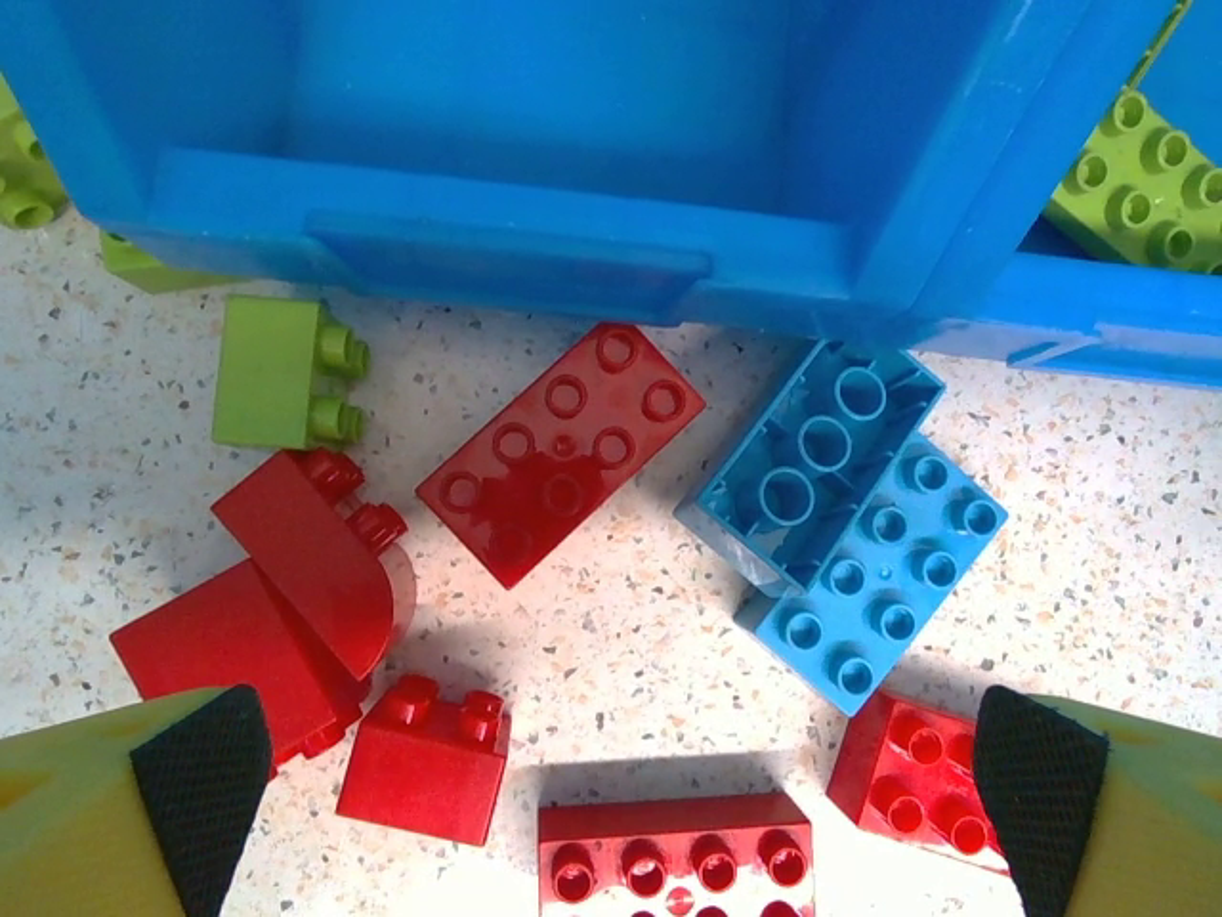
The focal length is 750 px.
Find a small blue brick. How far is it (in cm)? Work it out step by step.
Pixel: (927, 520)
Edge pixels: (791, 668), (961, 472)
Size in the image = √((961 - 791)² + (668 - 472)²) = 259 px
Real size ≈ 6.3 cm
Distance from the camera = focal length · real size / size in the image = 750 · 6.3 / 259 = 18.2 cm
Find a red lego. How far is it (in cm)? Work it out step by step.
Pixel: (545, 463)
Edge pixels: (462, 539), (662, 353)
Size in the image = √((662 - 462)² + (539 - 353)²) = 273 px
Real size ≈ 6.3 cm
Distance from the camera = focal length · real size / size in the image = 750 · 6.3 / 273 = 17.3 cm
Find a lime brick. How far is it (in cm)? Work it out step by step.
Pixel: (291, 362)
Edge pixels: (286, 447), (298, 300)
Size in the image = √((298 - 286)² + (447 - 300)²) = 147 px
Real size ≈ 3.1 cm
Distance from the camera = focal length · real size / size in the image = 750 · 3.1 / 147 = 15.8 cm
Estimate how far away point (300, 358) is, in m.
0.15
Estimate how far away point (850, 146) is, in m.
0.15
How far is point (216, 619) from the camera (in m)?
0.15
